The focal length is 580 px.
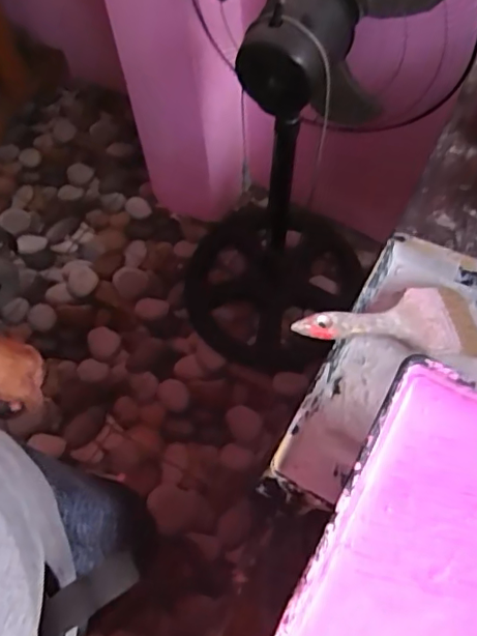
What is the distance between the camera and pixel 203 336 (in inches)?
58.56

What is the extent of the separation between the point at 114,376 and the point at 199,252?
0.406 meters

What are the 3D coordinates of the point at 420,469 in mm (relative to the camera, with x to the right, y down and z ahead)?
(141, 116, 454)

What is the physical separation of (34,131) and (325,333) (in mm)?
1658

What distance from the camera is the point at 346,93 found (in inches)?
39.03

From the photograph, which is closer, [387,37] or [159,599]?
[387,37]

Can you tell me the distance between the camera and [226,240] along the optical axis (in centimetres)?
159.8

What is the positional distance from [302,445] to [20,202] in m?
1.442

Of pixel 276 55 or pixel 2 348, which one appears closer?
pixel 2 348

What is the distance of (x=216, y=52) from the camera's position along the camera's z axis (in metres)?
1.053

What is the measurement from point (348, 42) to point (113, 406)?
961 mm

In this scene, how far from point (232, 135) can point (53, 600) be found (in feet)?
3.536

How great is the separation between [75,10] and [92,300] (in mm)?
808

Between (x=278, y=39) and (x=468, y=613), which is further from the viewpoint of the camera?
(x=278, y=39)

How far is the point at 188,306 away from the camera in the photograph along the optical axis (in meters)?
1.529

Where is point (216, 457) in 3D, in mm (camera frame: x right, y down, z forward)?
(-47, 308, 1334)

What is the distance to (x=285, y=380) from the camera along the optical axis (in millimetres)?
1429

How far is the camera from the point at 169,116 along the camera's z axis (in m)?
1.361

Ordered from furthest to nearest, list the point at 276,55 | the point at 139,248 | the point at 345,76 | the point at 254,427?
the point at 139,248 → the point at 254,427 → the point at 345,76 → the point at 276,55

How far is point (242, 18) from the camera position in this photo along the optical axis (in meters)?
0.987

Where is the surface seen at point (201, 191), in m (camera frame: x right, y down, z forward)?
(-0.100, -0.344, 1.541)

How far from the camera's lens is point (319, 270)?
1.587m

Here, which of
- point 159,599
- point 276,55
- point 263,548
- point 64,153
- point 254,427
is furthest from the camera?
point 64,153
